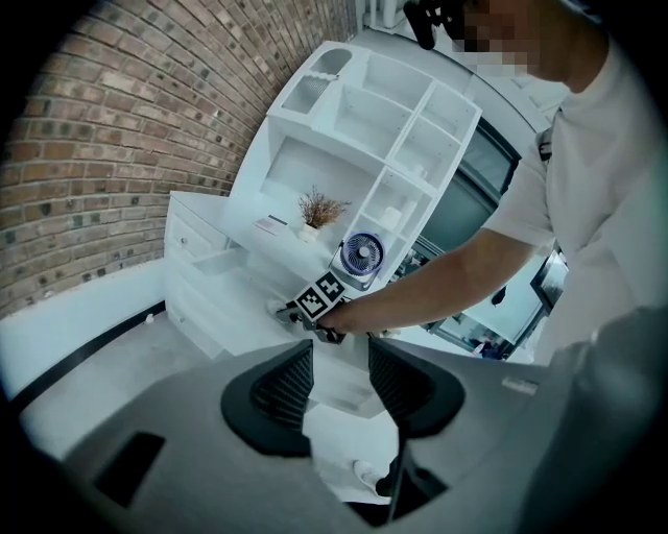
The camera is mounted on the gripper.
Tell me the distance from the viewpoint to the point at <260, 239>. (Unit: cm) 53.1 cm
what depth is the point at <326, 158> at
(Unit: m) 0.905 m
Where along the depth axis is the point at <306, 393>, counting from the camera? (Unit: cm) 8.4 cm
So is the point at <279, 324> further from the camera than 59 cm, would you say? no
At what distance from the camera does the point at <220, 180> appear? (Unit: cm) 76.3 cm
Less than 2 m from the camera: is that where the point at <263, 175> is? yes
